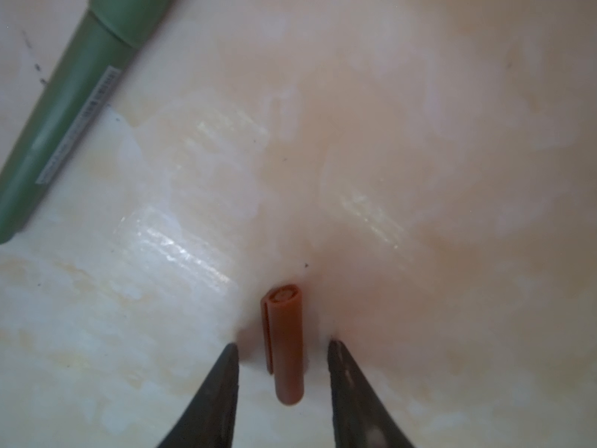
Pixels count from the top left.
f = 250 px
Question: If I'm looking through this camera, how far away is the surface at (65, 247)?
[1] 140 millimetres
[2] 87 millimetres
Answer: 2

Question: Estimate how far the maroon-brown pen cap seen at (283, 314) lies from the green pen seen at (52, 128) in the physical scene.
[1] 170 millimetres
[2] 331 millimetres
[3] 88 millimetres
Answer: 3

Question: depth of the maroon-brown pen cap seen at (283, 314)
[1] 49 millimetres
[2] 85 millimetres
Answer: 2

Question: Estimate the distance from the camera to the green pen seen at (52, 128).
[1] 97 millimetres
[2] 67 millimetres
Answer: 2

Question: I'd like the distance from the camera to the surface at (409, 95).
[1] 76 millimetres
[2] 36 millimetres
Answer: 1

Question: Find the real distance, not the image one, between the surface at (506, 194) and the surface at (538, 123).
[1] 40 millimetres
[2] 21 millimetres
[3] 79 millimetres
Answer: 2

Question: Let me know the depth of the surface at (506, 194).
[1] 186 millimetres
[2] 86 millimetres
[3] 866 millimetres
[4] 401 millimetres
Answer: 2

